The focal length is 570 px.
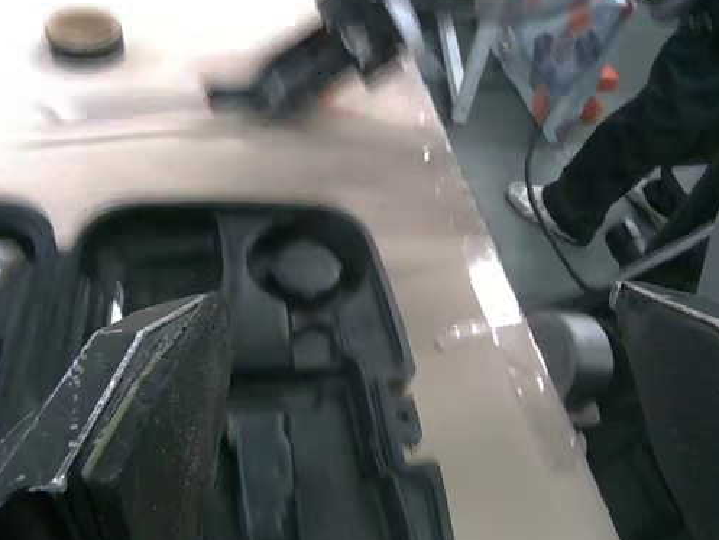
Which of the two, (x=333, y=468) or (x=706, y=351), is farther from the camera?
(x=333, y=468)

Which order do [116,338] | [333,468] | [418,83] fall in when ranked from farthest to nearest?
[418,83], [333,468], [116,338]

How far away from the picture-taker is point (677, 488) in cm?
8.1

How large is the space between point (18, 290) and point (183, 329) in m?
0.18

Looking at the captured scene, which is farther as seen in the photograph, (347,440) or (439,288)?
(439,288)

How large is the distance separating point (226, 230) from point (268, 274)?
0.03 metres

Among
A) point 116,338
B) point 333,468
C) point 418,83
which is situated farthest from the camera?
point 418,83

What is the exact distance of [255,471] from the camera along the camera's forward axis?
0.20 meters

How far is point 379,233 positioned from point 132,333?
0.24 meters

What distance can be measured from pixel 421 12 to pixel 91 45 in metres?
0.20

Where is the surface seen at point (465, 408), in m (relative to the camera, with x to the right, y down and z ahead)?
(0.047, 0.062, 0.255)

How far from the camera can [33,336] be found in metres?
0.21

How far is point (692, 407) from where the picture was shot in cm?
7.8

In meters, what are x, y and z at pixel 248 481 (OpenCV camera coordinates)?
(-0.040, 0.075, 0.201)

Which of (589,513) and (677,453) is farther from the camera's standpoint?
(589,513)

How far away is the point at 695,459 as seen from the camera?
0.251ft

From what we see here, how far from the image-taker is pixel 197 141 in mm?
326

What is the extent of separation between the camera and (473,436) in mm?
247

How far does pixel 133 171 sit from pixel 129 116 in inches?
1.85

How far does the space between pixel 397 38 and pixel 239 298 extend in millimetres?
180

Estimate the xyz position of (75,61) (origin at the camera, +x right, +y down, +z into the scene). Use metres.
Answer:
(-0.173, -0.128, 0.350)

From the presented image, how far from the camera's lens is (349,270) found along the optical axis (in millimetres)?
274

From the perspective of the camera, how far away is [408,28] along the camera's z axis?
0.30 metres
